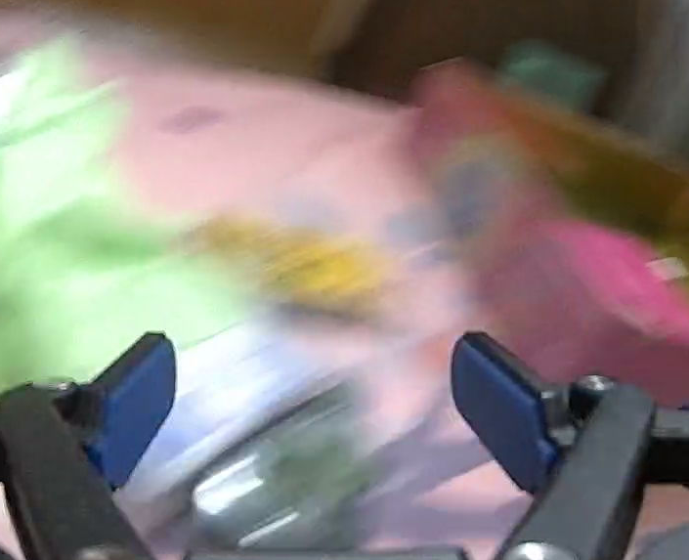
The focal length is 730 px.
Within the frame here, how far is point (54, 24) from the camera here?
461 mm

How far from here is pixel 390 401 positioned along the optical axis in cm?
31.5

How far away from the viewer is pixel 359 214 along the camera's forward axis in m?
0.46

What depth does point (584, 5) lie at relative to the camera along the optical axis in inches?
26.65

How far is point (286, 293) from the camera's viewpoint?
13.63 inches

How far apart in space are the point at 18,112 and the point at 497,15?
48.6 centimetres

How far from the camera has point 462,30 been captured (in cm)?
62.1

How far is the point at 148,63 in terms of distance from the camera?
519 mm

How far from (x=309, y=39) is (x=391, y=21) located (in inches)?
2.87

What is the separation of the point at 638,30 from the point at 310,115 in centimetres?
43.1

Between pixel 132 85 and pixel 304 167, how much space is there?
14.4 centimetres

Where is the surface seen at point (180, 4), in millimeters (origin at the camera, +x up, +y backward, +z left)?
(201, -499, 121)

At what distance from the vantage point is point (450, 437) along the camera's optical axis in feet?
1.02

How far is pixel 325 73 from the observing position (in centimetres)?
59.9

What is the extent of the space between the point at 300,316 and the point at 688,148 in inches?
22.59

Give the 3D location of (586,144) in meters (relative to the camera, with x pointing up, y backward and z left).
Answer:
(0.111, -0.587, -0.206)

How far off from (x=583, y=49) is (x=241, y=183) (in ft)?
1.50

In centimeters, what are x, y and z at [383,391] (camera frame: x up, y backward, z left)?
(-5.0, -32.1, -1.7)
